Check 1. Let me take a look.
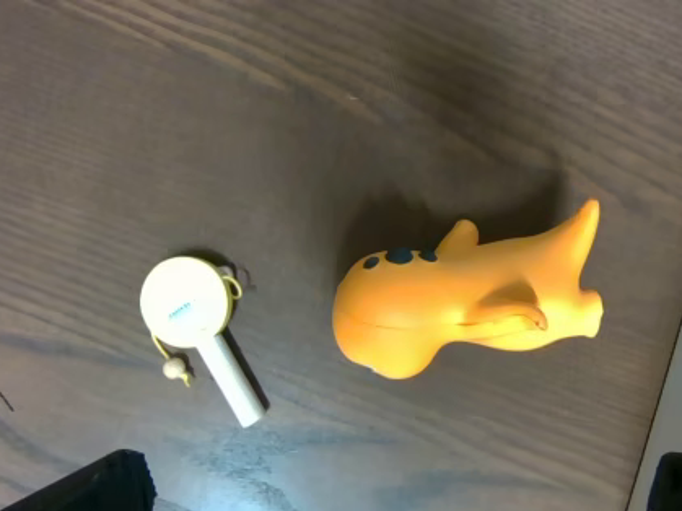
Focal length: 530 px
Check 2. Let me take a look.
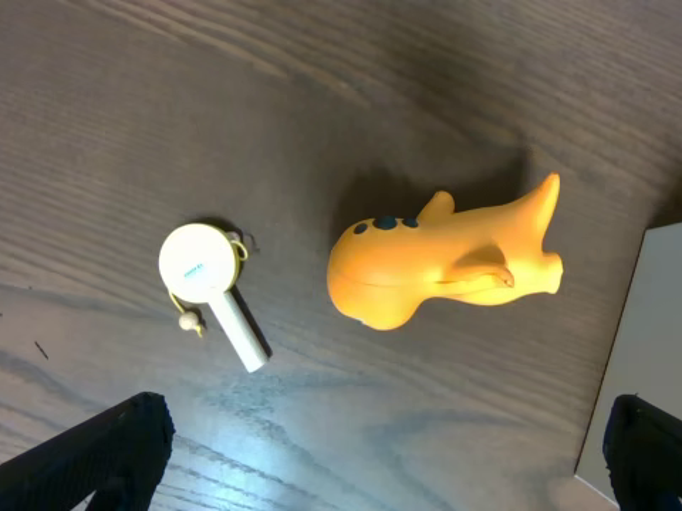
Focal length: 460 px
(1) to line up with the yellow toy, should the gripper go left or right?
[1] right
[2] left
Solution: 1
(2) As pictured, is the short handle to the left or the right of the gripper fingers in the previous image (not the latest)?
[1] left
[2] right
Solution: 1
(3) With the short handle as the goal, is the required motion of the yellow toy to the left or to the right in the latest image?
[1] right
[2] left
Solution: 2
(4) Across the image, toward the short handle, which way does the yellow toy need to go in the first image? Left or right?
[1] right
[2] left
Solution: 2
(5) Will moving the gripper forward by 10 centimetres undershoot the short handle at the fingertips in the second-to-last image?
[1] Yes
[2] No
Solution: 1
